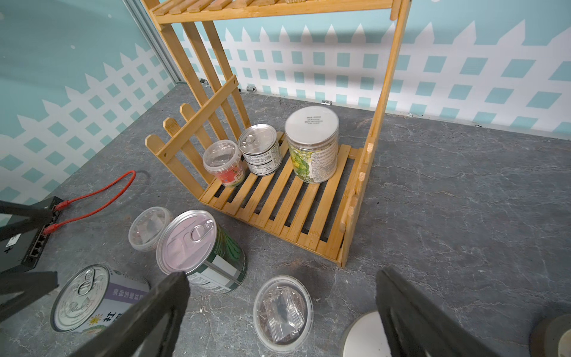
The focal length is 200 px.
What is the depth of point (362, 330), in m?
0.179
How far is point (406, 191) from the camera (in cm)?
35.4
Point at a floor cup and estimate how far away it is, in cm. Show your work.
Position in the image: (282, 312)
Edges: (252, 314), (313, 314)
Size in pixels = 313 − 252 = 61 px
Real size ≈ 6.9 cm
Distance from the camera = focal length × real size / size in pixels = 200 × 6.9 / 61 = 22.6 cm
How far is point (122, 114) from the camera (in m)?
0.687
